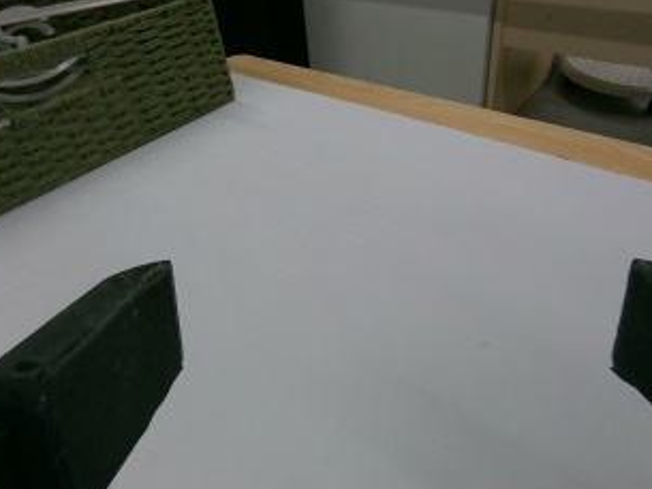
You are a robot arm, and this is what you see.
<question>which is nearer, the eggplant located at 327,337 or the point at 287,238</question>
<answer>No eggplant visible</answer>
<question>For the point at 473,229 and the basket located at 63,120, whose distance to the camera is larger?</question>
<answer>The basket located at 63,120</answer>
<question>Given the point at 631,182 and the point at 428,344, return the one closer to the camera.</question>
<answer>The point at 428,344</answer>
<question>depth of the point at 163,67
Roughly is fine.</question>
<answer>~492 mm</answer>
